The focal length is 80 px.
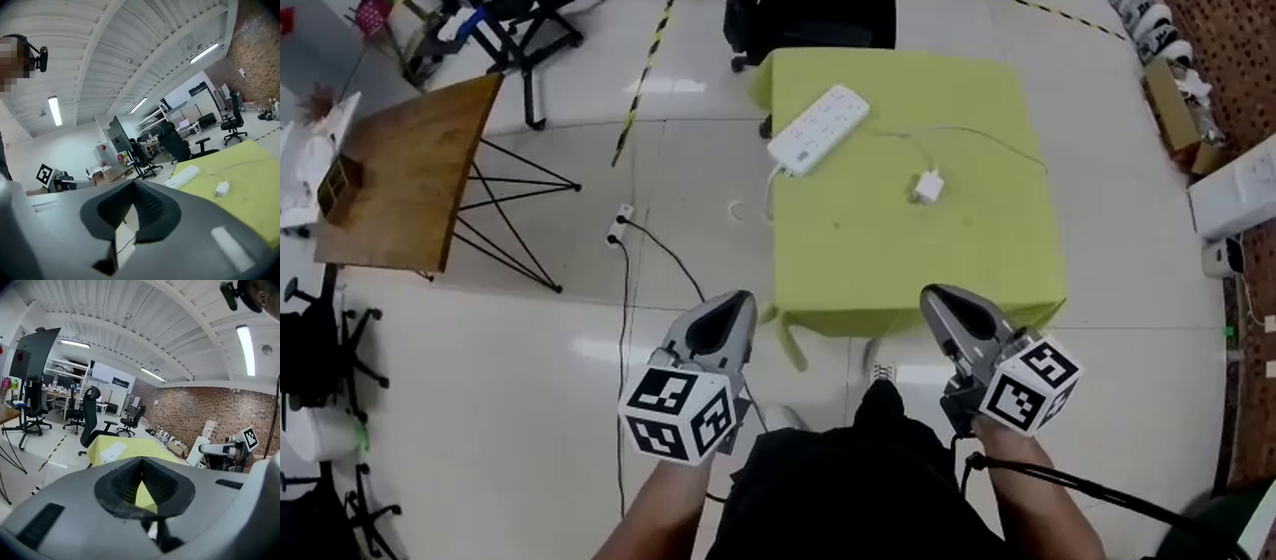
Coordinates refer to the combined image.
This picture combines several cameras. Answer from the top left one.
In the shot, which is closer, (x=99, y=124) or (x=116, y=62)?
(x=116, y=62)

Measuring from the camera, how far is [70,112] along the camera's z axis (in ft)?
7.083

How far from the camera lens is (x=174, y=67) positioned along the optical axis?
7.949 ft

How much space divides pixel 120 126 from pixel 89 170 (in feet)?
5.603

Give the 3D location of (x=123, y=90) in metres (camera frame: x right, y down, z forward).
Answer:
(-0.546, -1.672, 2.504)

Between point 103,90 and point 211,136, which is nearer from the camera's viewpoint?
point 103,90

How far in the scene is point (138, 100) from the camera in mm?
3884

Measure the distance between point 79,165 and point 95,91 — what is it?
7.996 feet

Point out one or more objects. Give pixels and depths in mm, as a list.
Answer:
- power strip (184, 175): 443 mm

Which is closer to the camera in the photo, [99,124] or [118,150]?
[118,150]

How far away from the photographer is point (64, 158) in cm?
209.0

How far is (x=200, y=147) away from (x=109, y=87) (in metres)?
3.336

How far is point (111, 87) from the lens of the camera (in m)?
2.188

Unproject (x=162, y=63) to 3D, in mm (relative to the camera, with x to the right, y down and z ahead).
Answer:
(733, -2398, 2000)

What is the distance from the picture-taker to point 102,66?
54.57 inches

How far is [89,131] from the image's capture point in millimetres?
2942

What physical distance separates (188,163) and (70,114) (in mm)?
3349

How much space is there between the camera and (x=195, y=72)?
243.5 cm
